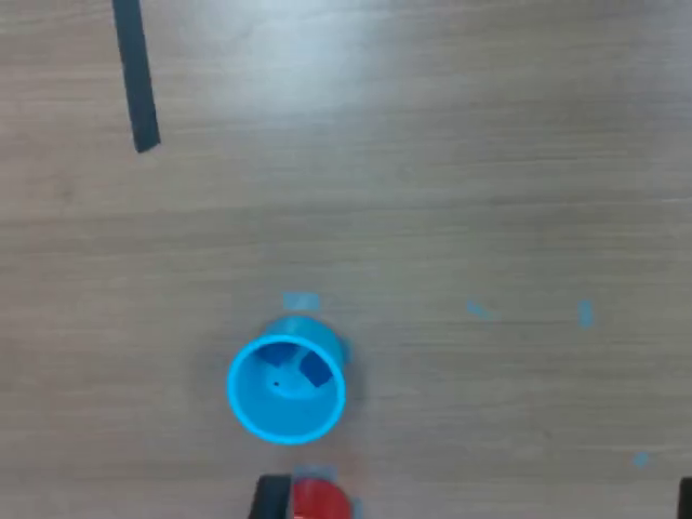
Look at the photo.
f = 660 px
the blue bin physical width - 111mm
the blue bin z distance from camera - 620mm
